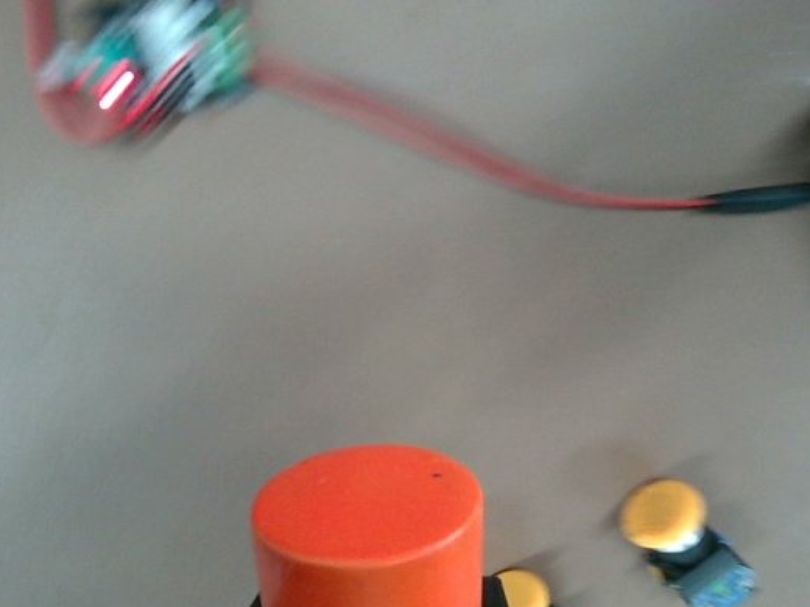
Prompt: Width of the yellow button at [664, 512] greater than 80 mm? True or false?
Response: false

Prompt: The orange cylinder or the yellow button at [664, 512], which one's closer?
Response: orange cylinder

